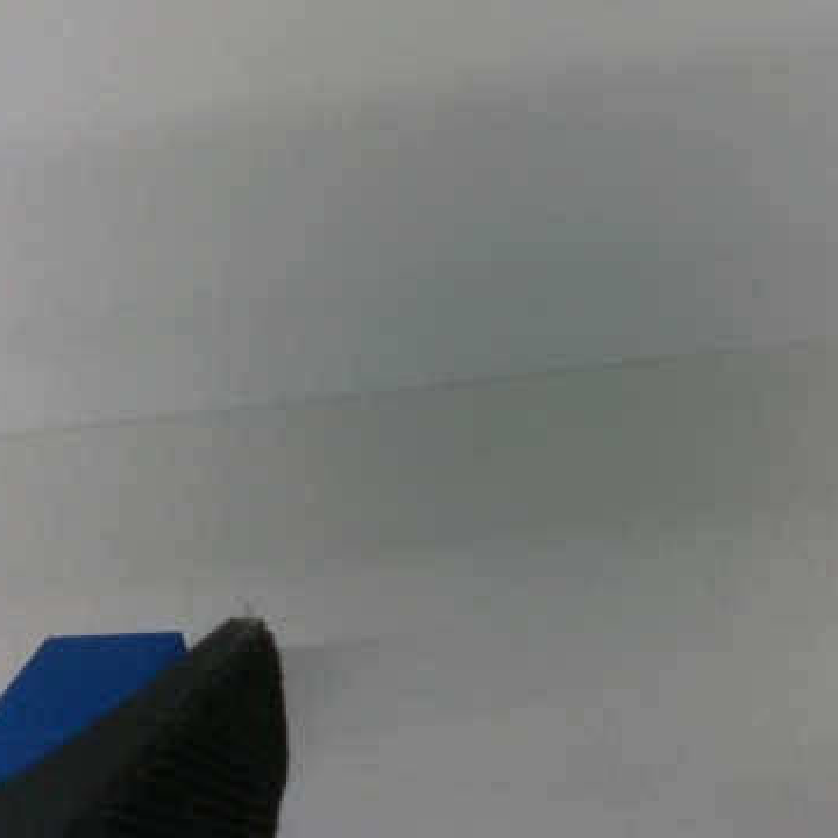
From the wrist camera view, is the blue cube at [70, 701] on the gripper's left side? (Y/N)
Y

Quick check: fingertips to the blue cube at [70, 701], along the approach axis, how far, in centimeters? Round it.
19 centimeters

